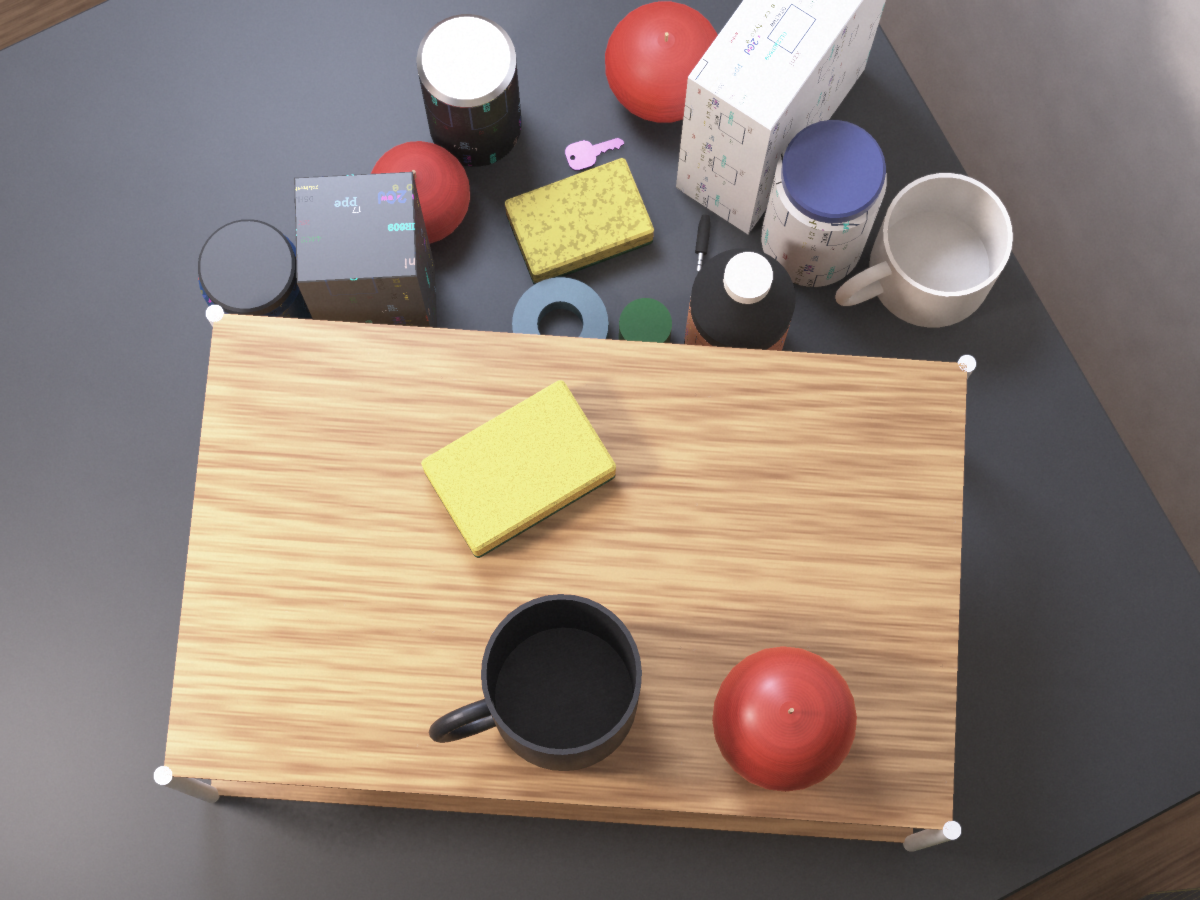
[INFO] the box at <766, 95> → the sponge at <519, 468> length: 0.3 meters.
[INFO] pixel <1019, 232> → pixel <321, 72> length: 0.8 meters.
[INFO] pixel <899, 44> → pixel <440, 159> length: 0.8 meters.
